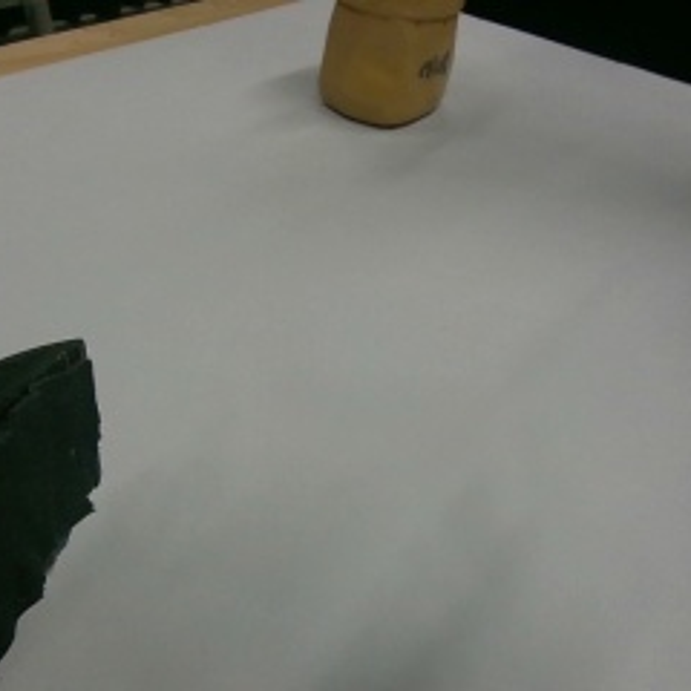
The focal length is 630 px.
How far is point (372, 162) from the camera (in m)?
0.337
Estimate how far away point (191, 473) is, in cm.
18.5
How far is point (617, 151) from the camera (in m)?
0.381
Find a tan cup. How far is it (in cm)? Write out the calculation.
Position in the image: (387, 56)
Edge pixels: (323, 63), (450, 63)
Size in the image = 450 - 323 = 127 px
Real size ≈ 7.5 cm
Depth = focal length × real size / size in the image = 630 × 7.5 / 127 = 37.2 cm
